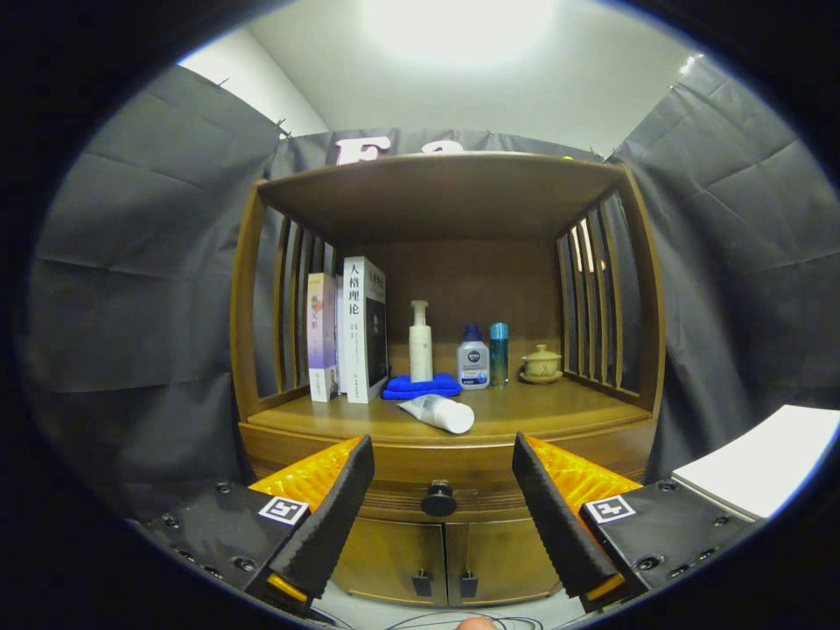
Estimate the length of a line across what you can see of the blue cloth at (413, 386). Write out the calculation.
Real size: about 12.9 cm
Edges: (385, 388), (460, 385)
Size in the image = sqrt((460 - 385)^2 + (388 - 385)^2) = 75 px
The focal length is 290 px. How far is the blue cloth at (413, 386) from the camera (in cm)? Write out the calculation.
Depth = focal length * real size / size in the image = 290 * 12.9 / 75 = 49.9 cm
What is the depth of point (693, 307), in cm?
86.7
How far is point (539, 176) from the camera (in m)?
0.356
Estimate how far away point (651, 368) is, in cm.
30.0
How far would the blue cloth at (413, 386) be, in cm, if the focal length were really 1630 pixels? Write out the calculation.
Depth = focal length * real size / size in the image = 1630 * 12.9 / 75 = 280.4 cm
